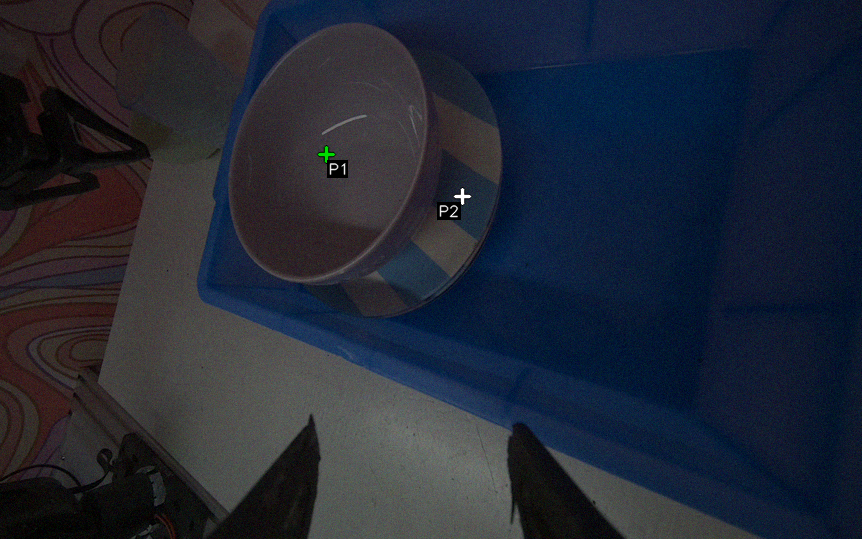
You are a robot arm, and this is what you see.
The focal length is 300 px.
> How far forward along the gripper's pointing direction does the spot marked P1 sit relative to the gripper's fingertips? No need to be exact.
20cm
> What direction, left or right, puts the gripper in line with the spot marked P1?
left
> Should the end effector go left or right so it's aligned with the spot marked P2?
right
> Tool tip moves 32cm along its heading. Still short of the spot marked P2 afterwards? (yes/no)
no
